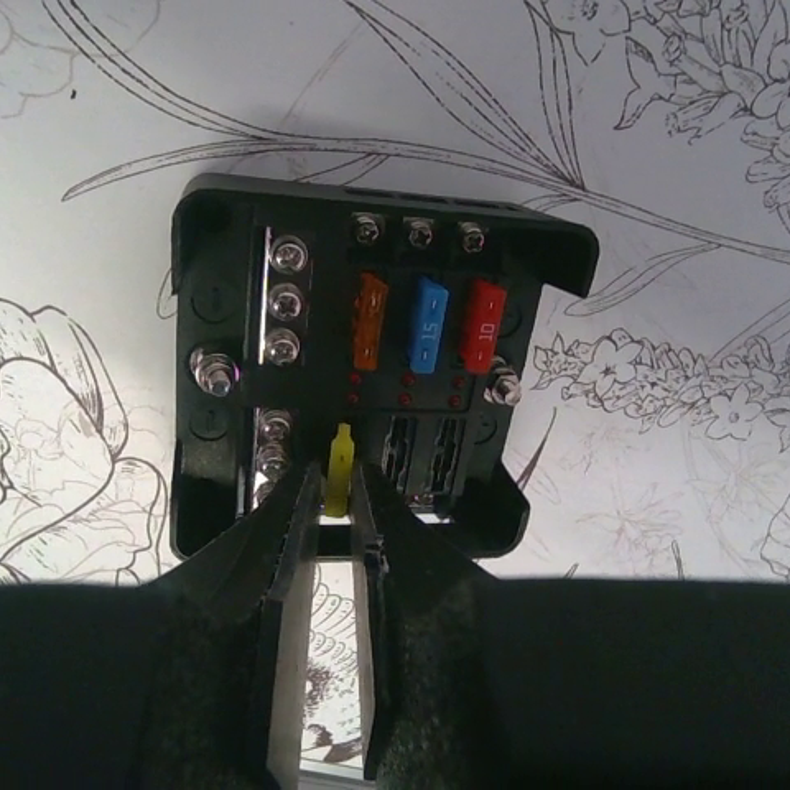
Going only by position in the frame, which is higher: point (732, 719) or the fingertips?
The fingertips
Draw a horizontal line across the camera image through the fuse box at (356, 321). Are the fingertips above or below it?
Below
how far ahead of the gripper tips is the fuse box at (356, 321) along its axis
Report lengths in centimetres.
Roughly 2.0 cm
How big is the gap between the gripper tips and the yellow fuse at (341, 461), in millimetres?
Roughly 6 mm
